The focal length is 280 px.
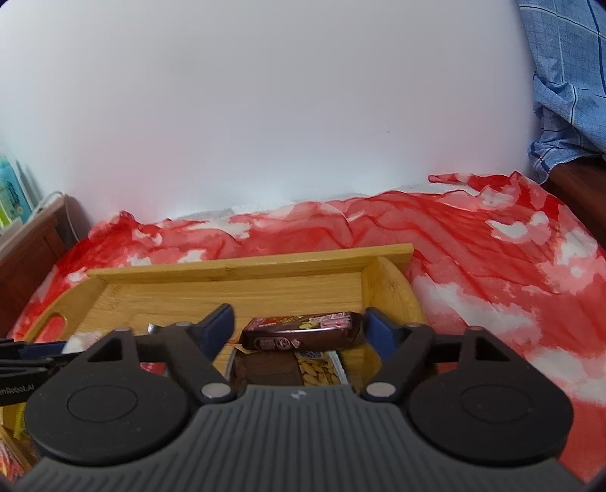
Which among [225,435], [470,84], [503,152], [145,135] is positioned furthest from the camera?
[145,135]

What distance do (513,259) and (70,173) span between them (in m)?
0.793

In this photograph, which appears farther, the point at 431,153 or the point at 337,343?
the point at 431,153

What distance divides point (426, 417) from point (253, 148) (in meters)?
0.430

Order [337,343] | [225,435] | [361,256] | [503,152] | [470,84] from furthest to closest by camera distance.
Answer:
[503,152]
[470,84]
[361,256]
[337,343]
[225,435]

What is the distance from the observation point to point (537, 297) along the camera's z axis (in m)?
0.162

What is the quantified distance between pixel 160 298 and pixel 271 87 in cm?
31.7

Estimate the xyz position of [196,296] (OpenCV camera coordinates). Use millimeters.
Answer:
(-93, 50, 240)

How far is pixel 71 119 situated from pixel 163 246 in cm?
38.7

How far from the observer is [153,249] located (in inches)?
14.38

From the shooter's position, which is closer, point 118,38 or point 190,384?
point 190,384

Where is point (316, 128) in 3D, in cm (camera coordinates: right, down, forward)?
(2.5, -16.5, 39.5)

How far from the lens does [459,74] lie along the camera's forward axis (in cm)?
31.1

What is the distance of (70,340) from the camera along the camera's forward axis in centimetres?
18.8

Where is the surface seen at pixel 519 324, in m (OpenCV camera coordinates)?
(0.154, 0.059, 0.148)

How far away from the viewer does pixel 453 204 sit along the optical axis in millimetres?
312

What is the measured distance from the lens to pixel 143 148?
43.7 cm

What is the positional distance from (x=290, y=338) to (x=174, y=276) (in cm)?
16.4

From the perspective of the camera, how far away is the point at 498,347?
68 mm

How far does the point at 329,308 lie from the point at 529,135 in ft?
1.471

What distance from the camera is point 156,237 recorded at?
1.292 ft

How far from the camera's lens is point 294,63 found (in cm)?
34.2

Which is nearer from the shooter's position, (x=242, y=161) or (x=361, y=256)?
(x=361, y=256)
